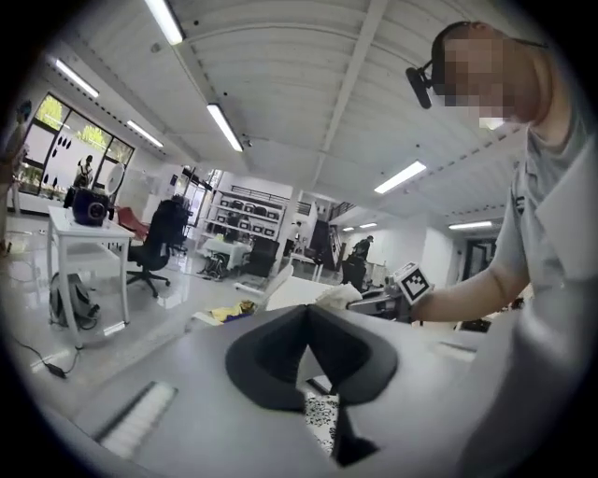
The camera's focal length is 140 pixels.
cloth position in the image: (338, 297)
